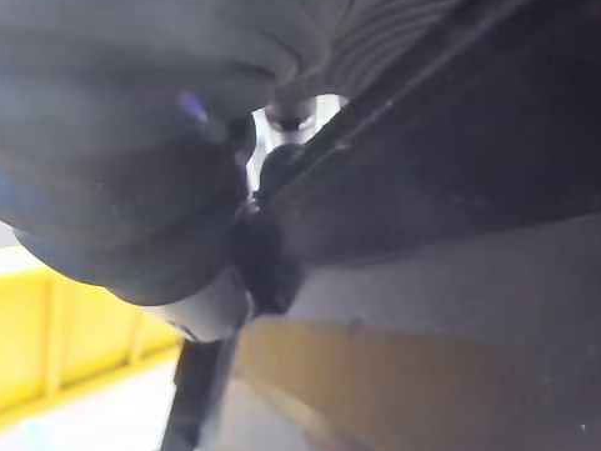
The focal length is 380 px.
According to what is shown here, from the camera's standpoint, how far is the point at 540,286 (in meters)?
0.060

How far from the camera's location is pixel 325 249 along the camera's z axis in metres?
0.093

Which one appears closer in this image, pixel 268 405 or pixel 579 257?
pixel 579 257

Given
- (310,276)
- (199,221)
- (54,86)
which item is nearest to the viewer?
(54,86)

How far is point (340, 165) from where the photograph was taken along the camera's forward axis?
8.6cm

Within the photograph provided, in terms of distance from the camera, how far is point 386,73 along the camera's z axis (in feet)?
0.249

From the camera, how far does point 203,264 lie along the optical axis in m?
0.077

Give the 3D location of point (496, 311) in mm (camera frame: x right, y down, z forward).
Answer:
(34, 15, 64)

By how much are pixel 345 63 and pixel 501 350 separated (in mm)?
66

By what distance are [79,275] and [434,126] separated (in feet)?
0.236

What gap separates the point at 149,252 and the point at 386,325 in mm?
50

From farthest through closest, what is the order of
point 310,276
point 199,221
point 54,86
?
point 310,276 → point 199,221 → point 54,86

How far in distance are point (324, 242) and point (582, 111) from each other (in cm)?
5.6

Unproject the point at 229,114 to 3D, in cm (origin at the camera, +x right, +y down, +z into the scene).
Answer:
(-1.1, -1.8, 6.1)

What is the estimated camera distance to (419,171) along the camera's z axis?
74mm

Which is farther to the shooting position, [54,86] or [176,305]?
[176,305]

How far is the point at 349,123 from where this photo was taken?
0.271 ft

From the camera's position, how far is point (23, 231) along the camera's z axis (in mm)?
66

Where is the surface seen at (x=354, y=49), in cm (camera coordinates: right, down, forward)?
(1.1, -3.7, 8.0)

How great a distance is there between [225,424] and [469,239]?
104mm

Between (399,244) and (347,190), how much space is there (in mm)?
17

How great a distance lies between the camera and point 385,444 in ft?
0.253
